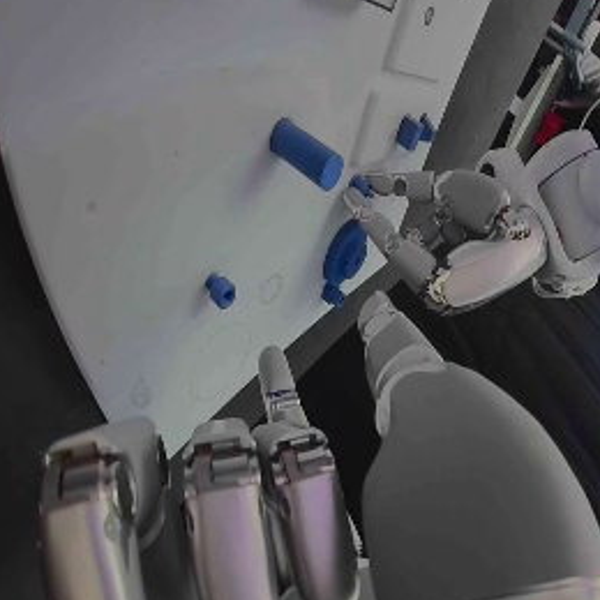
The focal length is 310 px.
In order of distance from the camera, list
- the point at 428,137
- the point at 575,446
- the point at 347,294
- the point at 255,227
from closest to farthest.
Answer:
the point at 255,227 → the point at 428,137 → the point at 347,294 → the point at 575,446

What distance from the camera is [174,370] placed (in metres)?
0.20

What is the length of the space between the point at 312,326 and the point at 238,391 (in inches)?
4.51

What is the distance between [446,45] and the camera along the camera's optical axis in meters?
0.24

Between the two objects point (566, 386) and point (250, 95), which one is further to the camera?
point (566, 386)

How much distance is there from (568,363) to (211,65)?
177.1 centimetres

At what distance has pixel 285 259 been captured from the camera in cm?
23.8

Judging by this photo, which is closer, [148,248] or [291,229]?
[148,248]

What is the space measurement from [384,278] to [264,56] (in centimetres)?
39.8

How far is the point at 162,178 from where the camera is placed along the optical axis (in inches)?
4.95

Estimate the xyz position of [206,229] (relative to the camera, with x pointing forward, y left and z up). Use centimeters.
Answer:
(15.8, 4.8, 2.9)

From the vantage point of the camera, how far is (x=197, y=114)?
0.407ft

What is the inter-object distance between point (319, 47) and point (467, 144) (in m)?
0.44

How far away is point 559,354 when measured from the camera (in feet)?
3.91

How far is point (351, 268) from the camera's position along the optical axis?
0.31 meters

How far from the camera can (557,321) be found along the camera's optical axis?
136.9 cm

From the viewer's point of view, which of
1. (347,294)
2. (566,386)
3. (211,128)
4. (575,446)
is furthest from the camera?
(566,386)

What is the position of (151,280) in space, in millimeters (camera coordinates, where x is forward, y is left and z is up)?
(143, 71, 10)

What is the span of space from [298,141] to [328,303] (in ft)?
0.63

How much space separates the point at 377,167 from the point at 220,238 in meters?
0.17

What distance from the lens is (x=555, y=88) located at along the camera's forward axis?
1.16 metres

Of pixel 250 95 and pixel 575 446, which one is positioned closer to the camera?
pixel 250 95

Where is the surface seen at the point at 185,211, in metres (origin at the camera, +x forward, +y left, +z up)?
(0.143, 0.053, 0.034)
